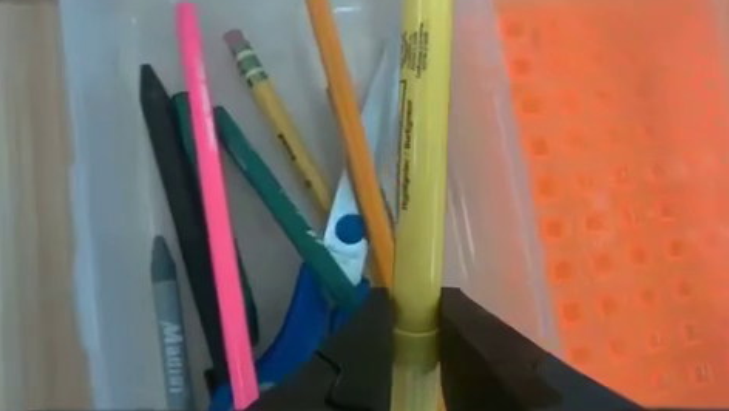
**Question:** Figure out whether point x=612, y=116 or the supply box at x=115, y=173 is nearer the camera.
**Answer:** the supply box at x=115, y=173

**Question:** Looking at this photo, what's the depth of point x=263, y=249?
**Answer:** 175 mm

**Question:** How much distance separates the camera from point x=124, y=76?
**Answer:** 176 mm

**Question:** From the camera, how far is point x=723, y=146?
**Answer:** 219 mm

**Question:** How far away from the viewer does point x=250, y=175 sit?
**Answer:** 168 mm

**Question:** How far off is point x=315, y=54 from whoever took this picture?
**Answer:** 192 mm

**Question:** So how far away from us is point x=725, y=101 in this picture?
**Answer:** 222 mm

